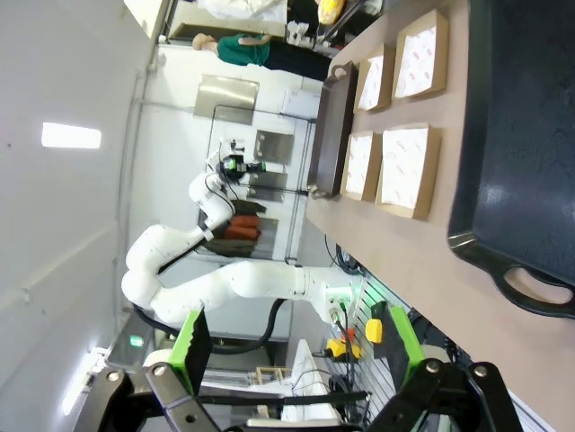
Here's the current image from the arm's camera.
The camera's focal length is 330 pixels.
Question: which of the point at (24, 256) and the point at (455, 330) does the camera see from farther away
Answer: The point at (24, 256)

Question: How much distance lies between the point at (83, 94) and the point at (273, 194), point to point, in meters?
Answer: Around 2.79m

Question: From where the camera is, is the point at (273, 194) the more distant one compared to the point at (117, 178)? True or false?
Answer: True

Question: Check whether the point at (83, 94) lies at a greater depth than the point at (192, 267). True or false?
Answer: False

Question: What is the depth value of the point at (312, 253), in meters?
Answer: Around 3.85m

